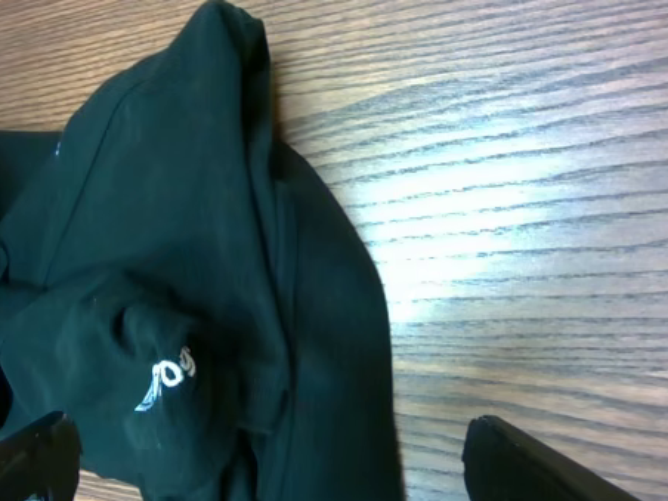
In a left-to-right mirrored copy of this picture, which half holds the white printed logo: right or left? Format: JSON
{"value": "right"}

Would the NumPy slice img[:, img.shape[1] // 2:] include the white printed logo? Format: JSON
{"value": "no"}

